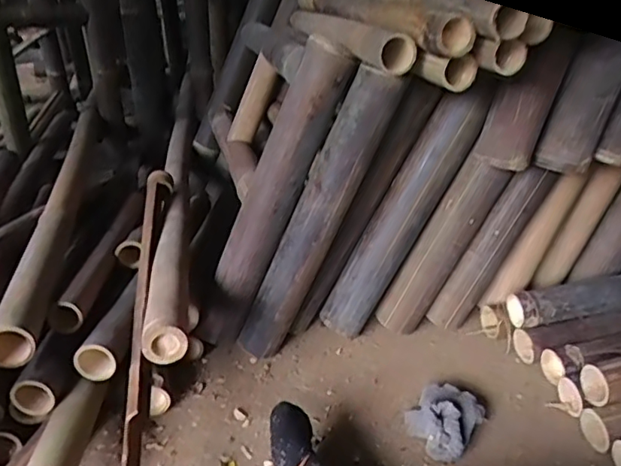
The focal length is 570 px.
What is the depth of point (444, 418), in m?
0.781
